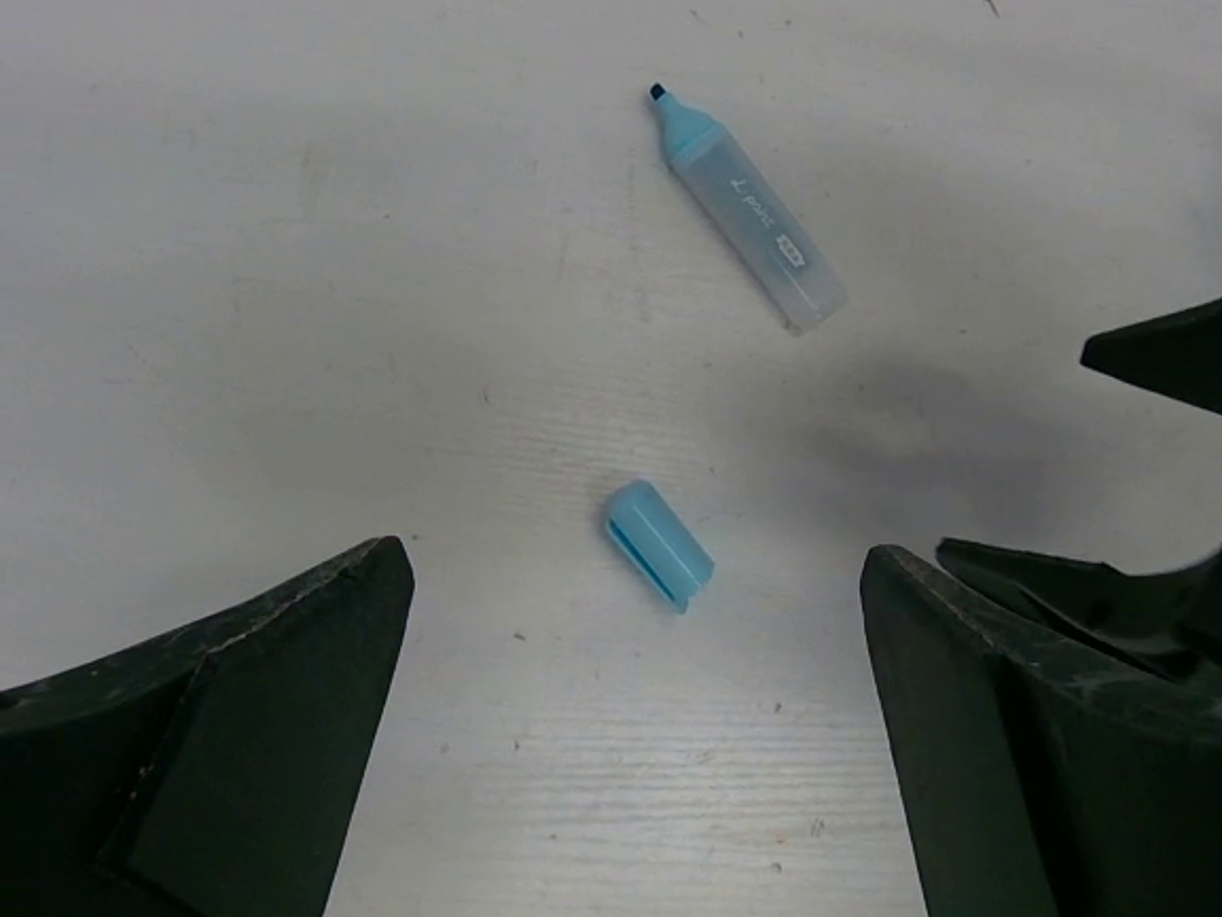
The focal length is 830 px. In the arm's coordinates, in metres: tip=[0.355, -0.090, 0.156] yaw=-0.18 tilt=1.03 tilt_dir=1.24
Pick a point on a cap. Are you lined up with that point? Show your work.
Cap: pixel (659, 543)
Going straight down, the gripper lands at: (551, 568)
Offset right in the picture ≈ 0.032 m
Offset up in the picture ≈ 0.008 m
Picture right, in the arm's axes = (cos(yaw), sin(yaw)) = (cos(-0.18), sin(-0.18)) = (0.984, -0.179)
Picture up, in the arm's axes = (-sin(yaw), cos(yaw)) = (0.179, 0.984)
Move = offset right × picture right + offset up × picture up = 0.032 × (0.984, -0.179) + 0.008 × (0.179, 0.984) = (0.033, 0.002) m
Target = tip + move = (0.355, -0.090) + (0.033, 0.002) = (0.388, -0.088) m
Distance to move = √(0.033² + 0.002²) = 0.033 m
Lined up (within 0.02 m)? 0.033 ≥ 0.02, so no
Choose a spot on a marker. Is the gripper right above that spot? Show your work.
Marker: pixel (740, 210)
Going straight down, the gripper lands at: (551, 568)
Offset right in the picture ≈ 0.062 m
Offset up in the picture ≈ 0.126 m
Picture right, in the arm's axes = (cos(yaw), sin(yaw)) = (cos(-0.18), sin(-0.18)) = (0.984, -0.179)
Picture up, in the arm's axes = (-sin(yaw), cos(yaw)) = (0.179, 0.984)
Move = offset right × picture right + offset up × picture up = 0.062 × (0.984, -0.179) + 0.126 × (0.179, 0.984) = (0.084, 0.113) m
Target = tip + move = (0.355, -0.090) + (0.084, 0.113) = (0.439, 0.023) m
Distance to move = √(0.084² + 0.113²) = 0.141 m
Lined up (within 0.02 m)? 0.141 ≥ 0.02, so no
